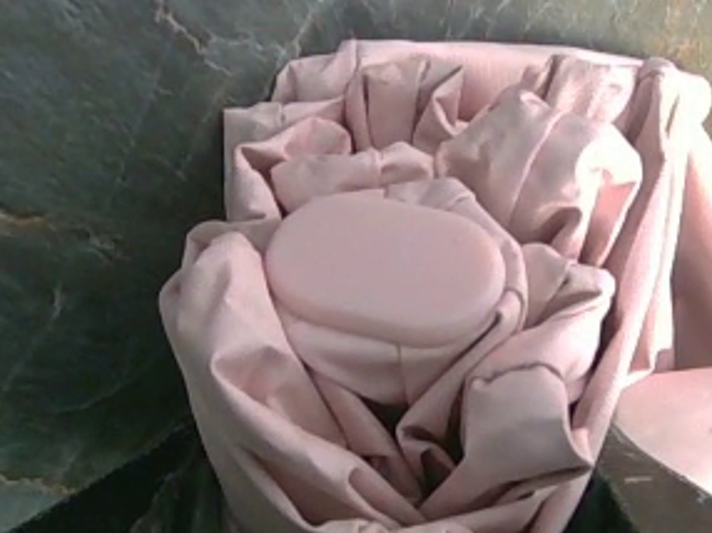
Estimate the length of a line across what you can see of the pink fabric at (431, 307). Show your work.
True span ≈ 5.9 cm
Edge pixels: (275, 90), (574, 507)
Apparent span = √((574 - 275)² + (507 - 90)²) = 513 px
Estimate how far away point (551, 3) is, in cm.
16.6
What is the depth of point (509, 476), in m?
0.098
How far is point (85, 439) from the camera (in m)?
0.126
